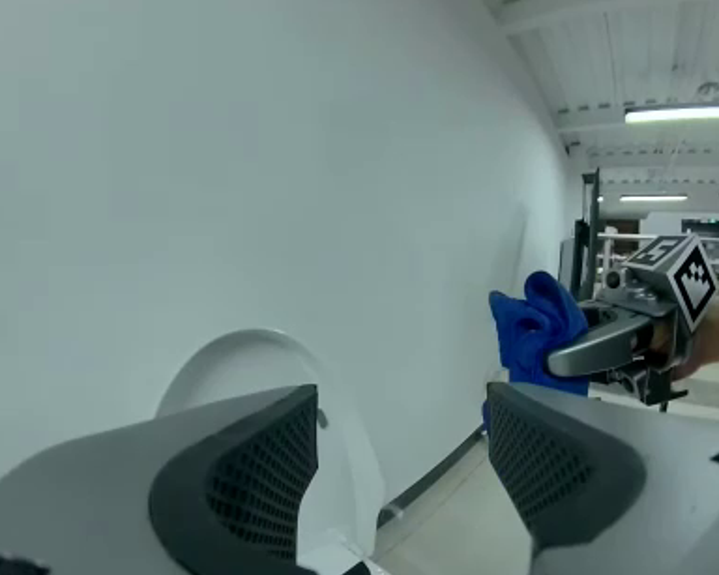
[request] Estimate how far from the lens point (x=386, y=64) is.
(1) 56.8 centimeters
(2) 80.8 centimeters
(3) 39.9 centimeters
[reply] 1
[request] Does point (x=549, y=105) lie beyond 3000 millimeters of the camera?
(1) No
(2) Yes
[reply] 1
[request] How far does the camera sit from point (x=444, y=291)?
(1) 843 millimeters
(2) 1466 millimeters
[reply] 1
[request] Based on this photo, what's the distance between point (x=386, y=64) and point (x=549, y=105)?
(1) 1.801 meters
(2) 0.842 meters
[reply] 1
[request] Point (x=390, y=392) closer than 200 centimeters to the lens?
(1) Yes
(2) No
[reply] 1
